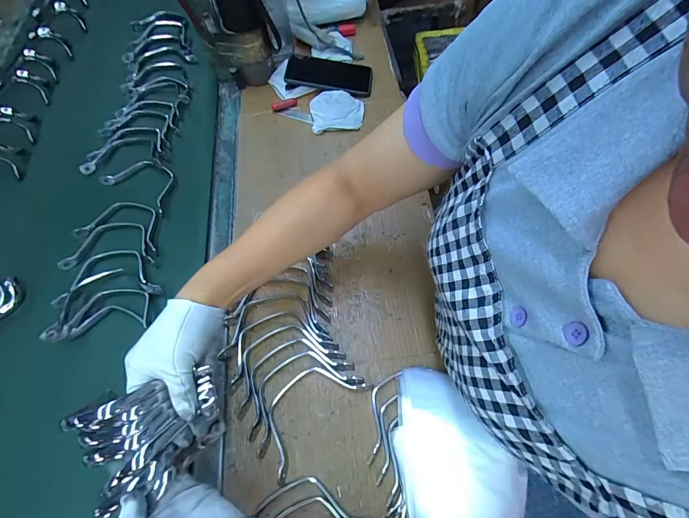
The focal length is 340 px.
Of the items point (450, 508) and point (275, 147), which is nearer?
point (450, 508)

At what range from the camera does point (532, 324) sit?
0.729 ft

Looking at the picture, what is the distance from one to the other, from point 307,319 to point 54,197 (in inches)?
21.67

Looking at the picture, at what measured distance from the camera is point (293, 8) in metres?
0.709

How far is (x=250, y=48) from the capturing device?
2.060 feet

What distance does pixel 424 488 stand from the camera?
1.124 ft

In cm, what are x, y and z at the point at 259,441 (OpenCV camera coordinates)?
(-10.0, 21.4, 40.5)

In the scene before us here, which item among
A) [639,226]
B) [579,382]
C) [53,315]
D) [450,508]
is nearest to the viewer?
[639,226]

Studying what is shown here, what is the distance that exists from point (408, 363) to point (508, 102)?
0.321 m

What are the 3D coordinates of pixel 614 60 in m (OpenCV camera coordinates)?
(0.141, -0.104, 0.180)

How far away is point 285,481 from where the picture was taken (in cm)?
38.3

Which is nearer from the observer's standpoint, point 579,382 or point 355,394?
point 579,382

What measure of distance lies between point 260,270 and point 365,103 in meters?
0.433

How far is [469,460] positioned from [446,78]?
35.4cm

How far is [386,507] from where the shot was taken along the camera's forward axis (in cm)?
36.3

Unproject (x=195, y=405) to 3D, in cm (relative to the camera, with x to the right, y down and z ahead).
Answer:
(-14.5, 14.3, 33.6)

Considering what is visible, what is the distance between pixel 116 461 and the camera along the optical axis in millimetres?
307

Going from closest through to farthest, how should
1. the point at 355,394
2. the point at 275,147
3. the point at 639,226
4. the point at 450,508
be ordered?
the point at 639,226, the point at 450,508, the point at 355,394, the point at 275,147

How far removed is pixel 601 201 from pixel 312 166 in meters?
0.485

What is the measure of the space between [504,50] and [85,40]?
0.986m

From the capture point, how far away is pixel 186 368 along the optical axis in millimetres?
327

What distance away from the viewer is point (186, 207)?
0.587 meters

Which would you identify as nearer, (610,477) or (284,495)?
(610,477)
